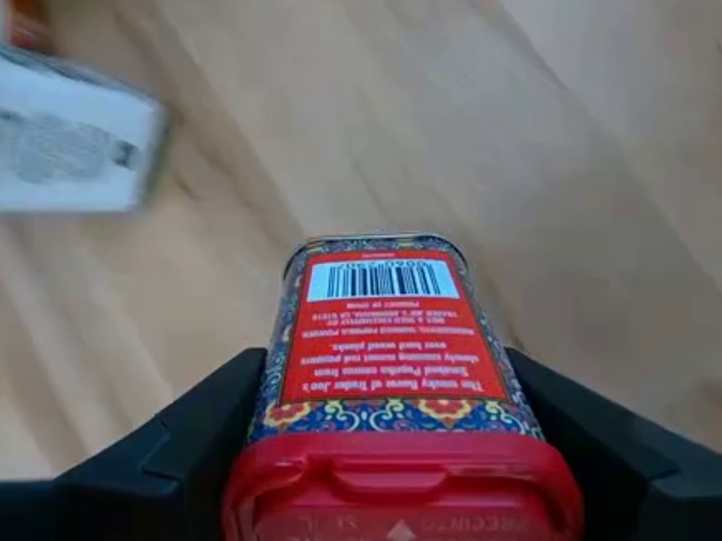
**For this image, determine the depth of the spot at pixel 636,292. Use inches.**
Its depth is about 6 in.

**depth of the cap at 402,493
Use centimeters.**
About 6 cm from the camera.

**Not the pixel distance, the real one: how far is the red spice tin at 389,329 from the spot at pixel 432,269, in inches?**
The distance is about 1 in.

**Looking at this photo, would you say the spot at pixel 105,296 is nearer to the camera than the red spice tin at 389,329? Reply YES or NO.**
NO

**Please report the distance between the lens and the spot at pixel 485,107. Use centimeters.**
Its depth is about 16 cm.

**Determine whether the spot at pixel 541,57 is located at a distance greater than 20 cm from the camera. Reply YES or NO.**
NO

